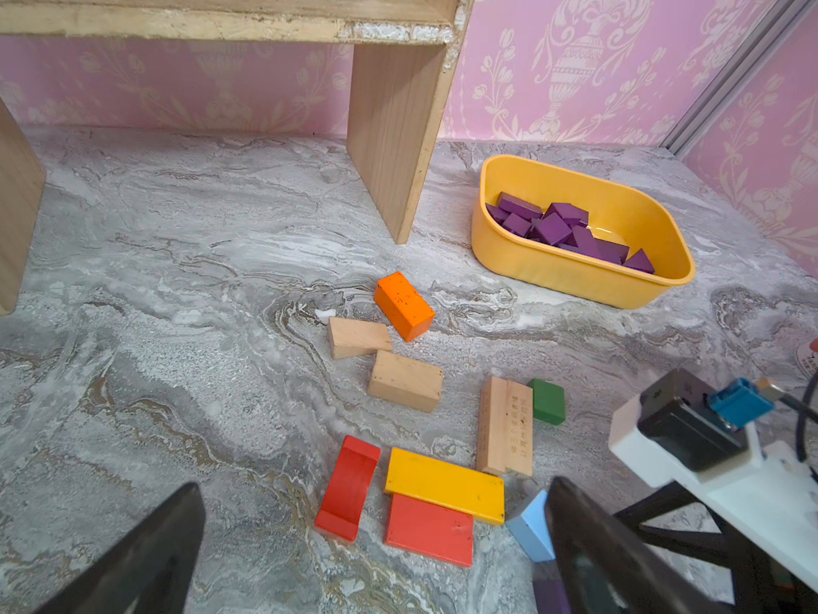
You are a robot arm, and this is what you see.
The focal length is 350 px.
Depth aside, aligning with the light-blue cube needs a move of 10.6 cm to the right and 15.5 cm down.
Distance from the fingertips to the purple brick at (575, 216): 44.8 cm.
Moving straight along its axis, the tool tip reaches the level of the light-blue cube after 8.8 cm.
